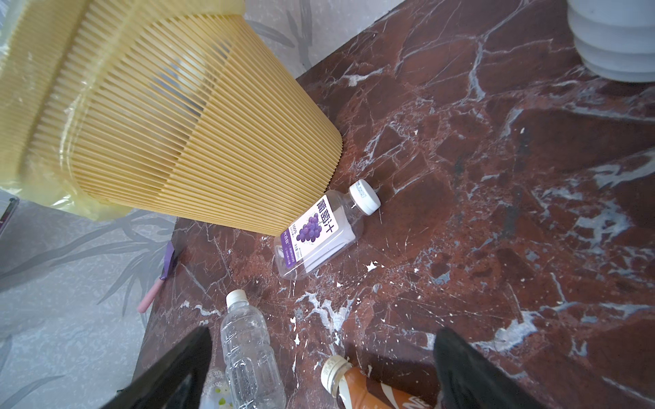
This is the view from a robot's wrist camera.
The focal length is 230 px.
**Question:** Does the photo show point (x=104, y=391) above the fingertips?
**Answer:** No

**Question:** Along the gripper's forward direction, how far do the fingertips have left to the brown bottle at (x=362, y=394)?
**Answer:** Around 2.0 in

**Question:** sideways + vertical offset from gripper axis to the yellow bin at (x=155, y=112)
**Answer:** 5.1 in left, 2.6 in up

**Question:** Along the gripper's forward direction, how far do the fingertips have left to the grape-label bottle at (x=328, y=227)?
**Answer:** Around 7.0 in

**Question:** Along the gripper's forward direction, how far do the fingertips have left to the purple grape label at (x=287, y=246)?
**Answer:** Around 7.8 in

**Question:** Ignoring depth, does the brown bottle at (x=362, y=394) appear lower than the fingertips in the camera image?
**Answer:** Yes

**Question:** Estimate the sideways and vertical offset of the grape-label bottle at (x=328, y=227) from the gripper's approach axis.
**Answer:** 0.6 in right, 2.4 in down

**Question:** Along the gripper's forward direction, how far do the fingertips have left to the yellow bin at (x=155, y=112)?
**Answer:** Around 5.5 in

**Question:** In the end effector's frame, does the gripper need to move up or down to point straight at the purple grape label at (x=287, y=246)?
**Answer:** Down

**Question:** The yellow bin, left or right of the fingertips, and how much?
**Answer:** 5.1 in left

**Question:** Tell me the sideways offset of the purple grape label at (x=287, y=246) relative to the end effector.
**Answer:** 1.6 in left

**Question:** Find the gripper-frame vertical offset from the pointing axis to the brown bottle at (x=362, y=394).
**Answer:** 5.7 in down

